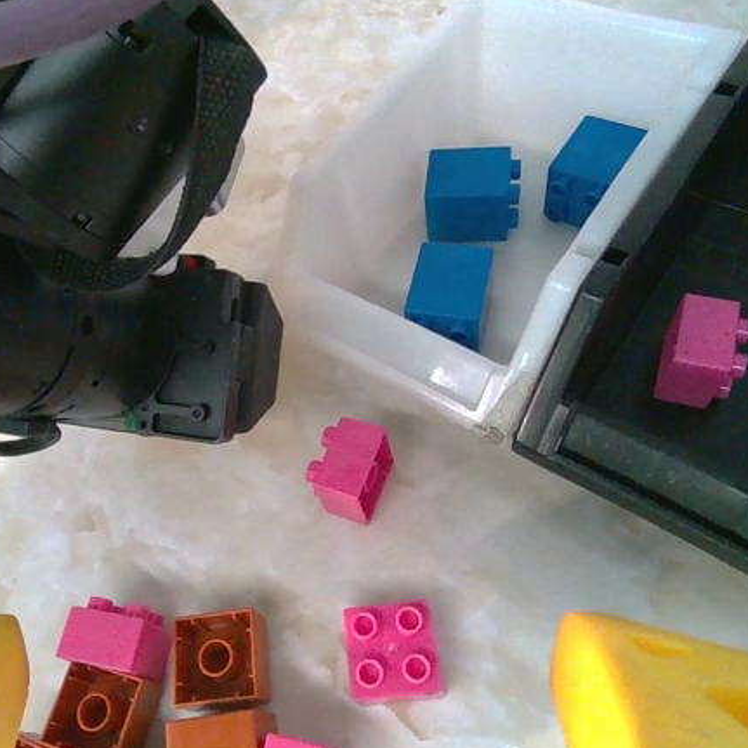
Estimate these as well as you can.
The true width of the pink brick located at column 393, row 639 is 31 mm.
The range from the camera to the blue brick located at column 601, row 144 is 308 mm.
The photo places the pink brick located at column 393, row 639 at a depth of 241 mm.
